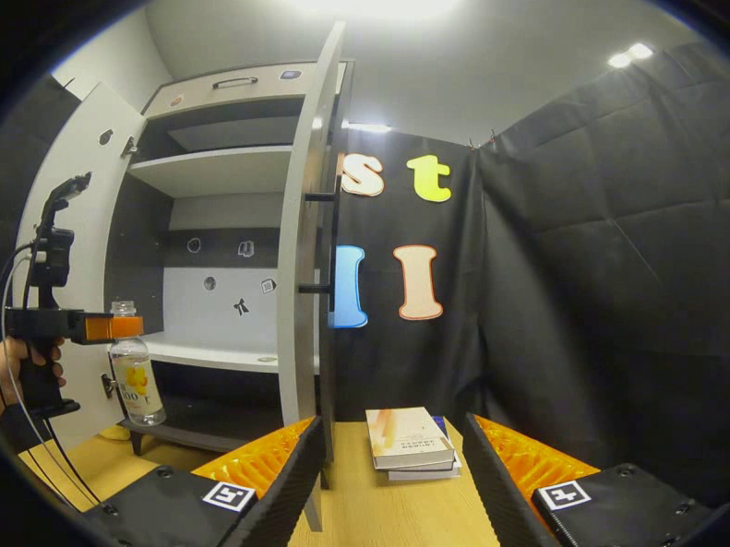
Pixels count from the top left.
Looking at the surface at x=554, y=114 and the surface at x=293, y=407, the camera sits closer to the surface at x=293, y=407.
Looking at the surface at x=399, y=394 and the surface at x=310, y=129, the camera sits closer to the surface at x=310, y=129.
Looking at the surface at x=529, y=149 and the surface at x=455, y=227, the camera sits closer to the surface at x=529, y=149.
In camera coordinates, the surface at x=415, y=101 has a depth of 1.239 m.
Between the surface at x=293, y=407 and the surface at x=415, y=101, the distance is 1.542 m.
